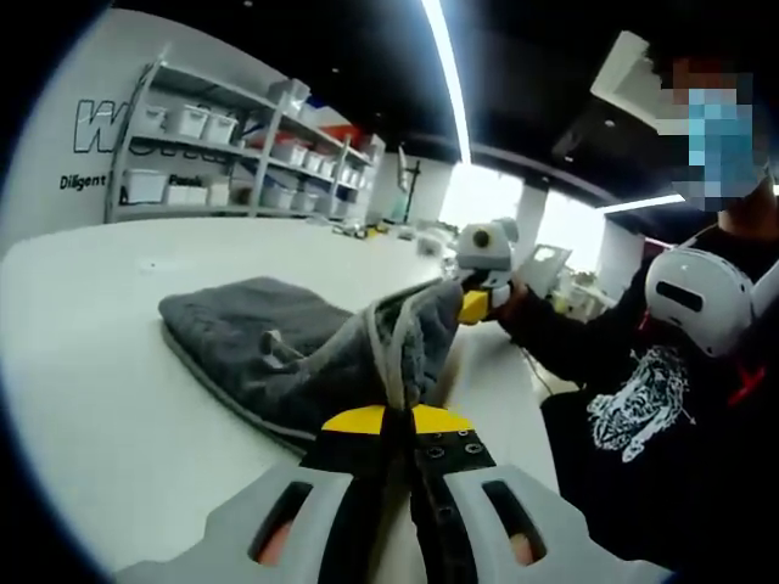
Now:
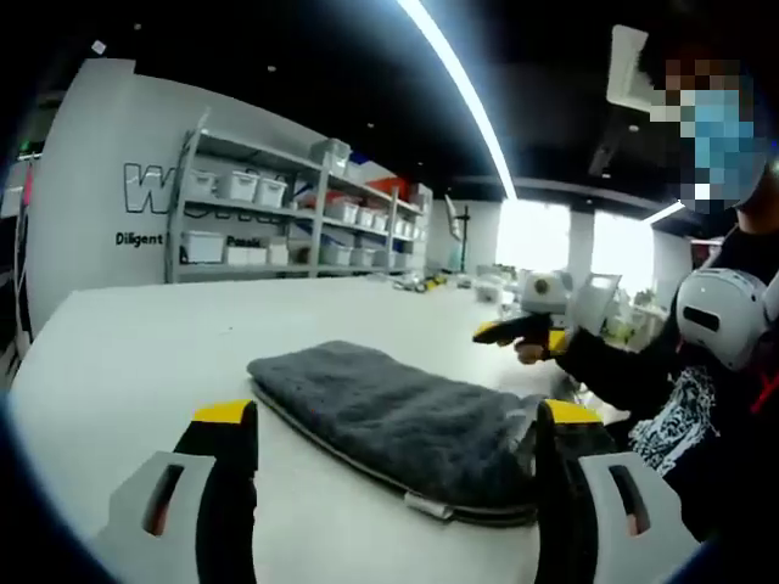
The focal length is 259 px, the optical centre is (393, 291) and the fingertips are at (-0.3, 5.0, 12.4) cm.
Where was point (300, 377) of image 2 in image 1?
[211, 317]
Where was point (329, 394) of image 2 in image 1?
[243, 338]
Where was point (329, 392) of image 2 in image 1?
[243, 335]
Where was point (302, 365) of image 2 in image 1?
[218, 303]
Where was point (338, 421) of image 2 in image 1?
[248, 371]
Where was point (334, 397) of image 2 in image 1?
[248, 341]
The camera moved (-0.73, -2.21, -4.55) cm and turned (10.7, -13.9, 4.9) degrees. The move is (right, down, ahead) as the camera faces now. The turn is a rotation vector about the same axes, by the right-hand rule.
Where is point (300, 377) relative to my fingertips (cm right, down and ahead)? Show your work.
In image 1: (211, 317)
Lens distortion: too large to triangulate
Depth ≈ 26.5 cm
Right of the camera ≈ -10.5 cm
Down from the camera ≈ 9.7 cm
From the fingertips = (right, down, depth) − fingertips = (-10.5, 9.7, 26.5) − (-0.3, 5.0, 12.4) = (-10.2, 4.7, 14.1) cm
Is that point where the fingertips would close? no
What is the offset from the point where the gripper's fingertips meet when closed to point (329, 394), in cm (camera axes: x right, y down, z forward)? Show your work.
In image 1: (243, 338)
Lens distortion: too large to triangulate
Depth ≈ 24.0 cm
Right of the camera ≈ -6.5 cm
Down from the camera ≈ 10.4 cm
From the fingertips = (right, down, depth) − fingertips = (-6.5, 10.4, 24.0) − (-0.3, 5.0, 12.4) = (-6.2, 5.4, 11.6) cm
Is that point where the fingertips would close? no
